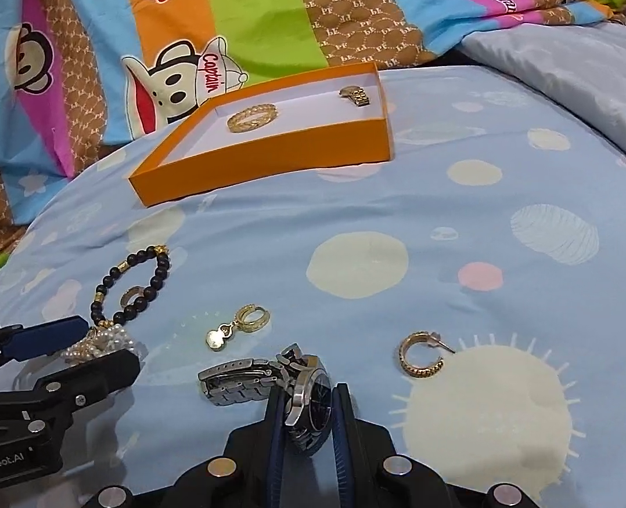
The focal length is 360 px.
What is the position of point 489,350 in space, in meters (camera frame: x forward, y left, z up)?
(0.118, -0.066, -0.034)

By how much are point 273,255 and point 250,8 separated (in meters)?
0.506

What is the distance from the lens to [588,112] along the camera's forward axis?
222 mm

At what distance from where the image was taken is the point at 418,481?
0.205 feet

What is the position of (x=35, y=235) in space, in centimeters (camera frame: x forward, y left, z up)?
(36.0, 35.2, 4.0)

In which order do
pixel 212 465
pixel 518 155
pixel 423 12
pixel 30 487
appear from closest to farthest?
pixel 212 465, pixel 30 487, pixel 518 155, pixel 423 12

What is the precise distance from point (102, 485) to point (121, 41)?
643mm

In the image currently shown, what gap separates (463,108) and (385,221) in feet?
0.586

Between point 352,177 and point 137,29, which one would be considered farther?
point 137,29

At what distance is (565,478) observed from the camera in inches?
3.00

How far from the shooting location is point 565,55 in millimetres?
294

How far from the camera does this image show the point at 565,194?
171mm

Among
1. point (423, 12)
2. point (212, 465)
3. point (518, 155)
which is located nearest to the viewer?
point (212, 465)

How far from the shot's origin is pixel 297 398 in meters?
0.104

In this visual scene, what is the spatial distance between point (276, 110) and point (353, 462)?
1.253 feet

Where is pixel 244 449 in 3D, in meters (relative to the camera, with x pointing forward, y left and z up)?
(0.078, 0.017, -0.047)

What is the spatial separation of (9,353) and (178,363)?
0.110 metres

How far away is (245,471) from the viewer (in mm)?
70

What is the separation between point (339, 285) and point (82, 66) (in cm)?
72.0

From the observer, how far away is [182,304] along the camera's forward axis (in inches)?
7.12

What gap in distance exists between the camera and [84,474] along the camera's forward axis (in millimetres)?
117

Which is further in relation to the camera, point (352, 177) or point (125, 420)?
point (352, 177)
